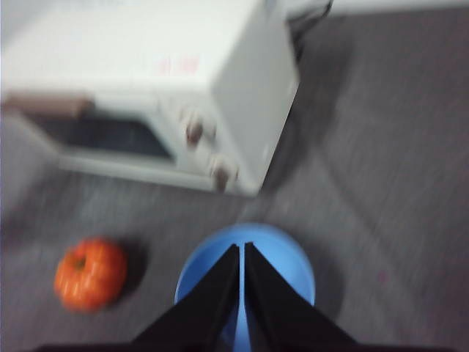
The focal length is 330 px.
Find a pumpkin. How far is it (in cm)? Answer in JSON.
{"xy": [91, 270], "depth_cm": 36.8}
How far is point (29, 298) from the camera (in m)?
0.437
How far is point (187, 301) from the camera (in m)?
0.082
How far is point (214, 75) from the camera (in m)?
0.276
